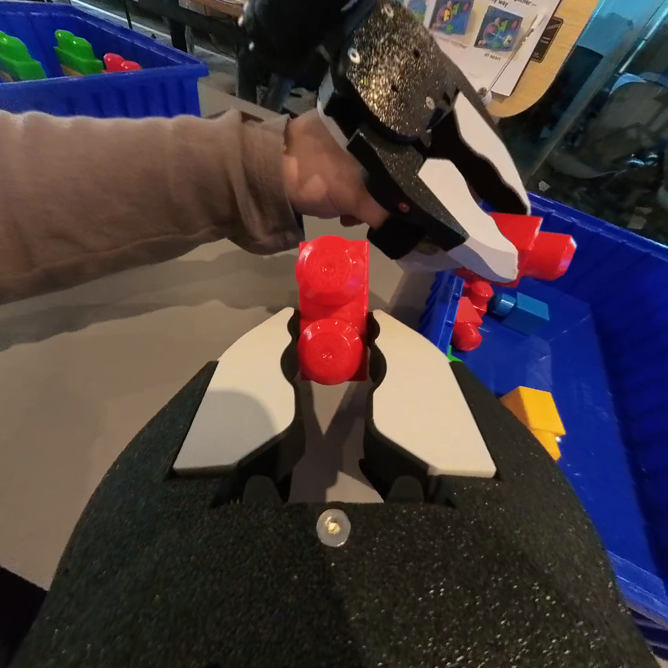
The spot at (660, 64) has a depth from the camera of 109 inches.
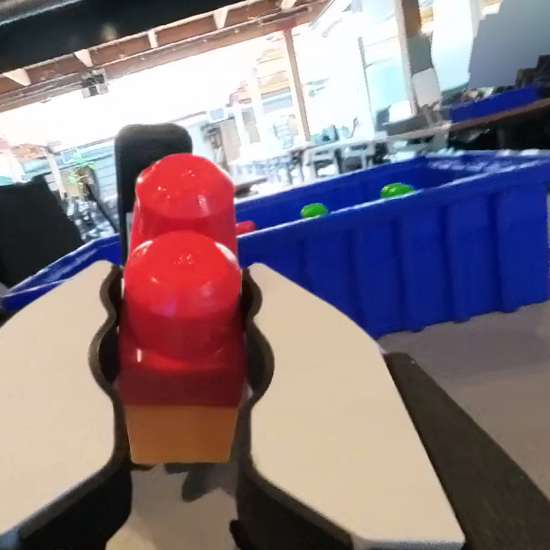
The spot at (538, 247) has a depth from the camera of 15 inches.
